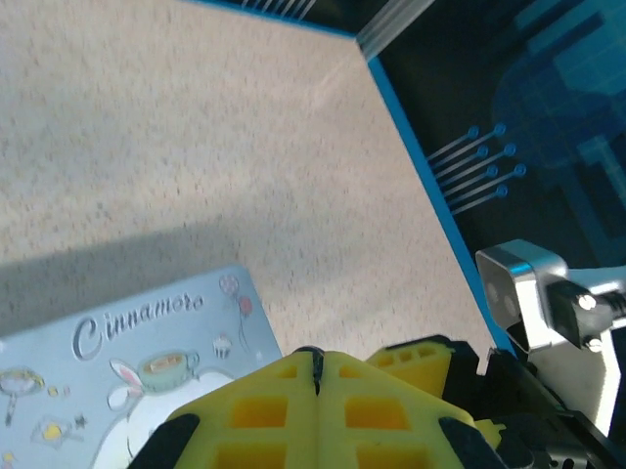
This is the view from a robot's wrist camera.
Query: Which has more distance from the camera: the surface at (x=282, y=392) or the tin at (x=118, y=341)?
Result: tin at (x=118, y=341)
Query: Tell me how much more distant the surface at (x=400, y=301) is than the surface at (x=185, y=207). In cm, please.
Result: 14.6
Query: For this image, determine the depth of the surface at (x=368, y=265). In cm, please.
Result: 49.7
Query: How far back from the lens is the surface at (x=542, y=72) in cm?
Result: 55.8
